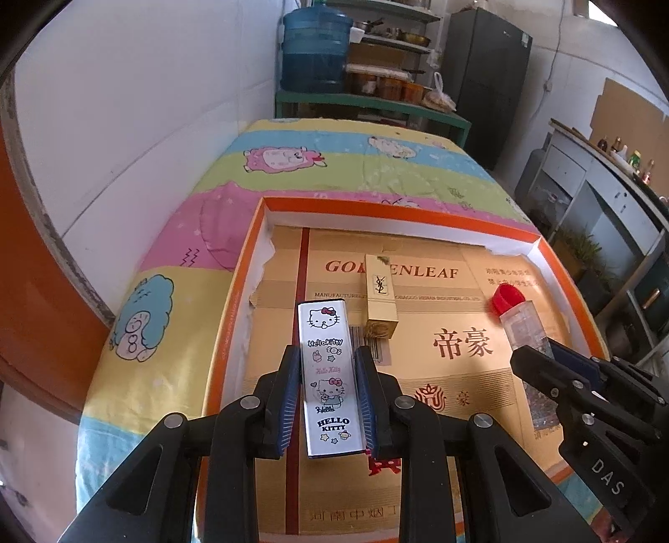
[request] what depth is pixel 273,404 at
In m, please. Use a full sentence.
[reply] The depth of pixel 273,404 is 0.080m.
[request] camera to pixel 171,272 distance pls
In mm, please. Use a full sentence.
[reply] Pixel 171,272 sits 179mm from the camera.
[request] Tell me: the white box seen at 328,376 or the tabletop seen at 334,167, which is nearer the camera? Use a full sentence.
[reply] Depth-wise, of the white box seen at 328,376 and the tabletop seen at 334,167, the nearer is the white box.
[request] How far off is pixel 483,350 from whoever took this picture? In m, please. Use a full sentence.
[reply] The z-distance from the camera to pixel 483,350 is 0.154m.
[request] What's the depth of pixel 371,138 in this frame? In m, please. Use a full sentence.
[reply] From where the picture was taken, pixel 371,138 is about 0.428m away.
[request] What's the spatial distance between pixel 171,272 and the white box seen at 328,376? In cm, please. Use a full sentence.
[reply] Pixel 171,272 and the white box seen at 328,376 are 15.2cm apart.
